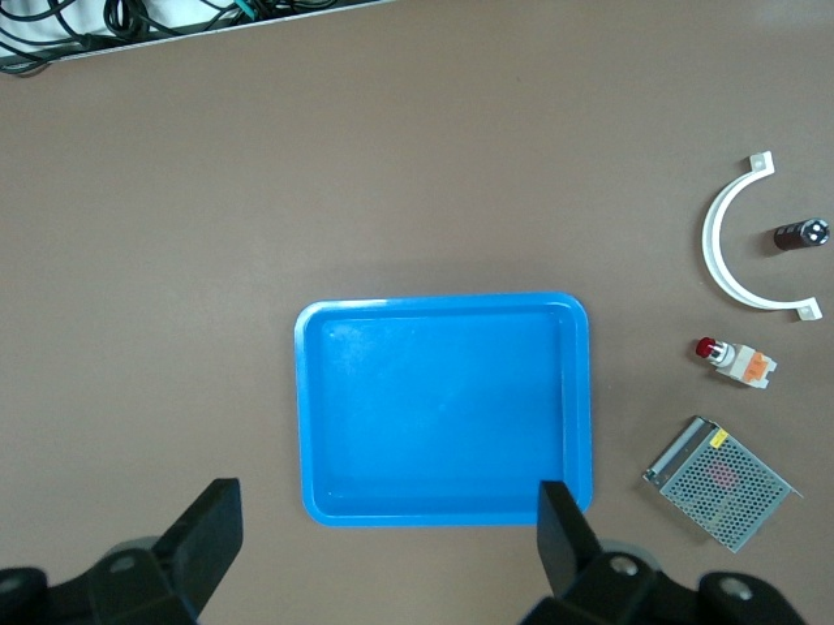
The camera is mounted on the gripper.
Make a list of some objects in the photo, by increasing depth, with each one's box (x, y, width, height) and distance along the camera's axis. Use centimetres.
- black cylindrical battery holder: [773, 217, 57, 33]; 53.6 cm
- metal power supply: [644, 417, 150, 135]; 55.3 cm
- white curved plastic bracket: [702, 151, 120, 169]; 56.5 cm
- blue plastic tray: [295, 293, 297, 233]; 60.4 cm

